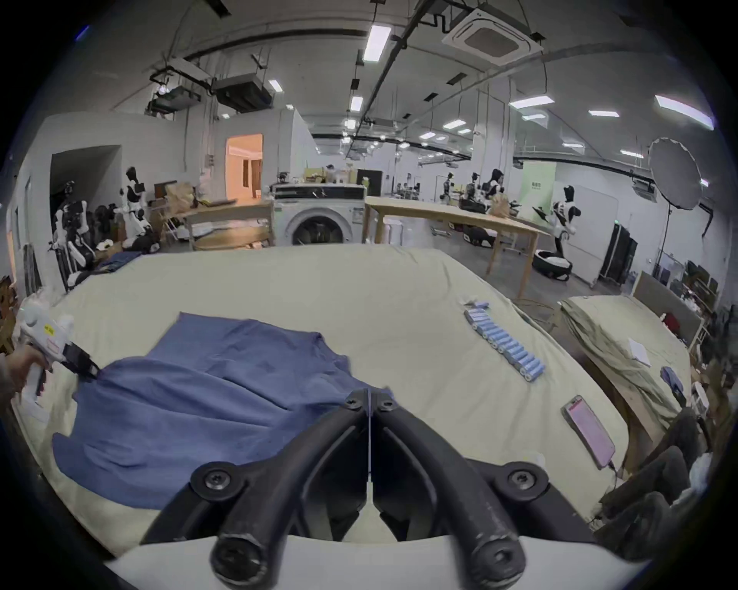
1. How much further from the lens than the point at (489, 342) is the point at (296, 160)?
About 510cm.
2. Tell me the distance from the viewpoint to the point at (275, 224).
About 128cm.
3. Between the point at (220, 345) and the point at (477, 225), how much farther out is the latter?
About 111cm.
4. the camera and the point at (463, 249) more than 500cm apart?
No.
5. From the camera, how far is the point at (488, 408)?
About 29cm.
